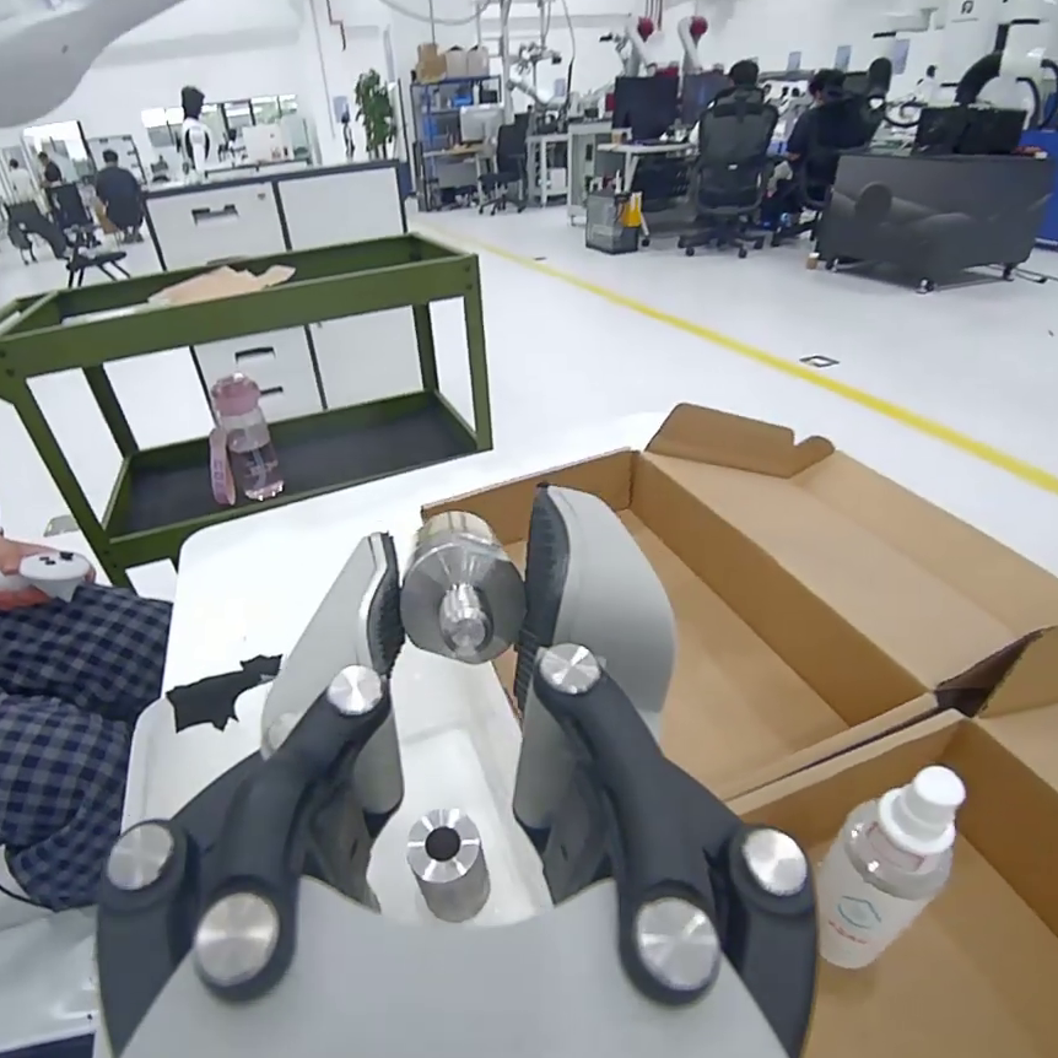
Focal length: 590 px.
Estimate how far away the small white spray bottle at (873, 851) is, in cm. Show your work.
Real size ≈ 4.1 cm
Edges: (843, 825), (929, 901)
Size in the image = √((929 - 843)² + (901 - 825)²) = 115 px
Distance = focal length × real size / size in the image = 590 × 4.1 / 115 = 21.0 cm
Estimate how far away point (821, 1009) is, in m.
0.255
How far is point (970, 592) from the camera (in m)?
0.462
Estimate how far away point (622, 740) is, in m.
0.080
